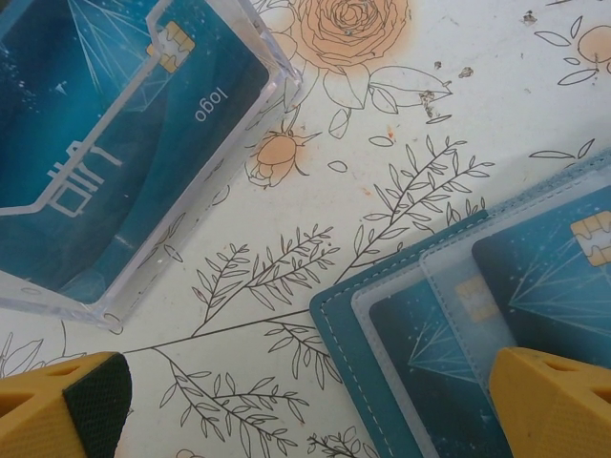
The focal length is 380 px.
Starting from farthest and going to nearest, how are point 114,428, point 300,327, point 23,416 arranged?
1. point 300,327
2. point 114,428
3. point 23,416

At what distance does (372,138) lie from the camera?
4.71 inches

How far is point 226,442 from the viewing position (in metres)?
0.11

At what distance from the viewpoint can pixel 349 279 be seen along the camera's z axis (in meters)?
0.11

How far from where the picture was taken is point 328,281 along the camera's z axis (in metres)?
0.12

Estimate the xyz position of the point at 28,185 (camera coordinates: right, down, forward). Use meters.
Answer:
(-0.069, -0.011, 0.094)

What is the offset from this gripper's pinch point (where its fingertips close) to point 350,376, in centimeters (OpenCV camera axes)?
(1.2, 0.7, 1.3)

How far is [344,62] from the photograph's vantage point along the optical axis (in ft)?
0.41

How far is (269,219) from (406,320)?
51mm

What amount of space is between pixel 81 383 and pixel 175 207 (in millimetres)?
58

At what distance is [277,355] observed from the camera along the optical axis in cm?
11.3

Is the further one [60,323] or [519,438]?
[60,323]

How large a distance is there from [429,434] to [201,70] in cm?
11.7

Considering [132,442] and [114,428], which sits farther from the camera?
[132,442]

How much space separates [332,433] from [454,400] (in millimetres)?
36

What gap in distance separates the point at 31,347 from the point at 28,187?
6.6 centimetres

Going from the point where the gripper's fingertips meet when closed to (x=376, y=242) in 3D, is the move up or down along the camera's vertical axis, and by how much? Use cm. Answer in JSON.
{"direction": "up", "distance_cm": 3.1}

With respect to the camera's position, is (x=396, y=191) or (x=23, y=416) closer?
(x=23, y=416)

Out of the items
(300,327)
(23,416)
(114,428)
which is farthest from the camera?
(300,327)

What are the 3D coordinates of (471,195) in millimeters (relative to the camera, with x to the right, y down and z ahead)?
(51, -10, 112)

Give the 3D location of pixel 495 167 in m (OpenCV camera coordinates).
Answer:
(0.058, -0.019, 0.112)

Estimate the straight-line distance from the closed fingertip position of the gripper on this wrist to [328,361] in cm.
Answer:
1.9

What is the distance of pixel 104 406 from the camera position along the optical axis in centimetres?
8.4

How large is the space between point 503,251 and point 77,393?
0.341ft

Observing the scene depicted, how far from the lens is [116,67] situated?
95 millimetres

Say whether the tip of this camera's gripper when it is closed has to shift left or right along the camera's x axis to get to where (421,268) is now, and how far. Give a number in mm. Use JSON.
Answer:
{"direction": "right", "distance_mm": 31}

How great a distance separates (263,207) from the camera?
12.2 centimetres
